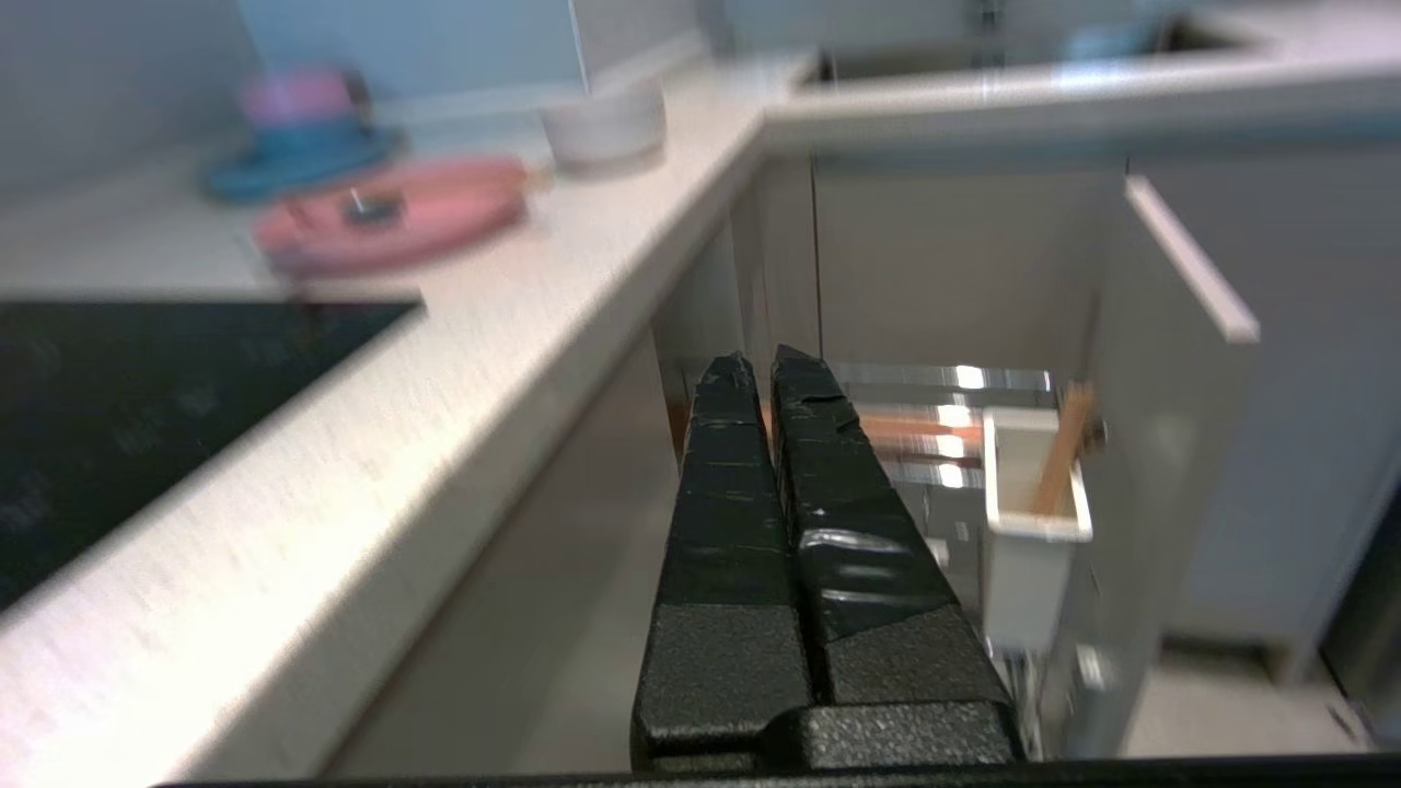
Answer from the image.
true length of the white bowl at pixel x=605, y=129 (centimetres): 10.2
